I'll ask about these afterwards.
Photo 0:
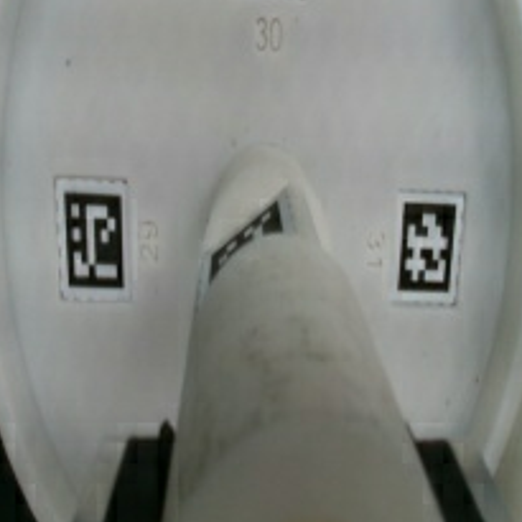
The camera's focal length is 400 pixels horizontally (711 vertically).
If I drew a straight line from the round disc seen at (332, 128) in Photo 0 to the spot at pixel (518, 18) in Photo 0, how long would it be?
They're about 6.3 centimeters apart.
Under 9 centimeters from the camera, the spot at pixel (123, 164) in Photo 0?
no
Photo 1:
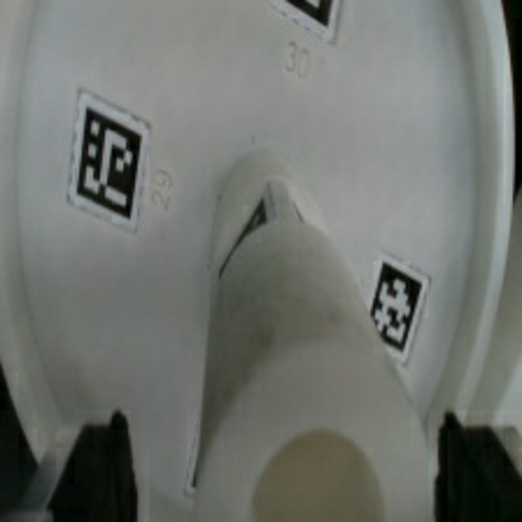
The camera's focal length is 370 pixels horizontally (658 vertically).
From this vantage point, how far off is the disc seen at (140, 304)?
Somewhere near 15.2 centimeters.
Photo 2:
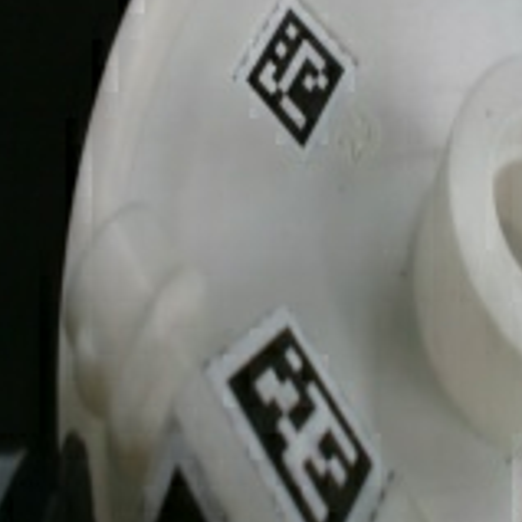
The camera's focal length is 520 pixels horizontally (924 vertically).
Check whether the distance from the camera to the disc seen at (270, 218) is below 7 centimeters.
no
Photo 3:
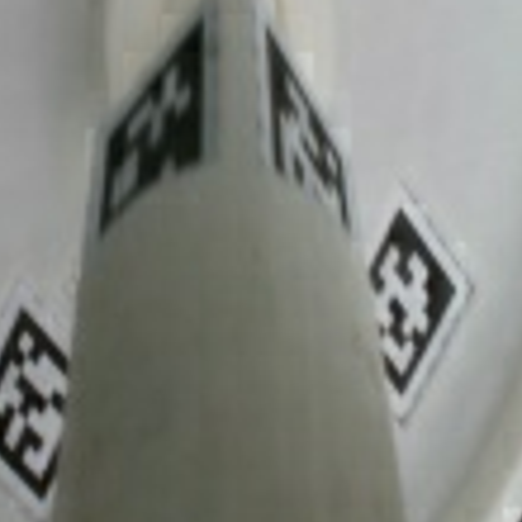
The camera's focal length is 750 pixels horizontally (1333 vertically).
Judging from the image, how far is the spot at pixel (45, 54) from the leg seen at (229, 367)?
They're about 9.7 centimeters apart.
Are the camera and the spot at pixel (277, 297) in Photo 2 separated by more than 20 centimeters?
no
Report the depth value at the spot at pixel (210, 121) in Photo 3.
9.7 centimeters from the camera.
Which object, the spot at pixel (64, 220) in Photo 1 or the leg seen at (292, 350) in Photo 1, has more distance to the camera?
That would be the spot at pixel (64, 220) in Photo 1.
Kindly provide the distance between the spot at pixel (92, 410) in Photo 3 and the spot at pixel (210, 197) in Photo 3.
2.0 centimeters or so.
